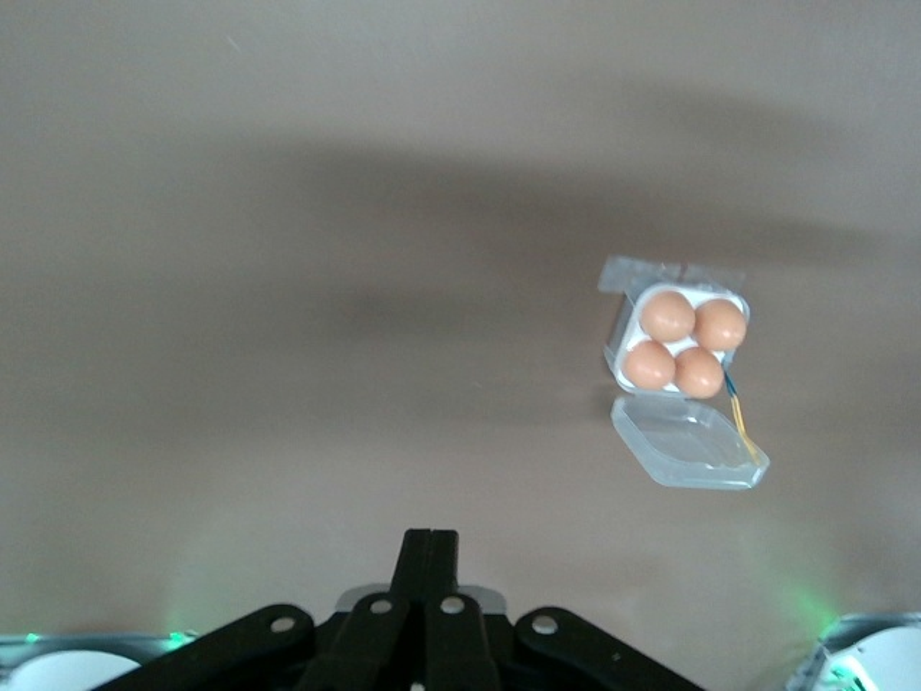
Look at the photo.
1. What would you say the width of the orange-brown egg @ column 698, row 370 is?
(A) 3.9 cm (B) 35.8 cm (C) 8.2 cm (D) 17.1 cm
A
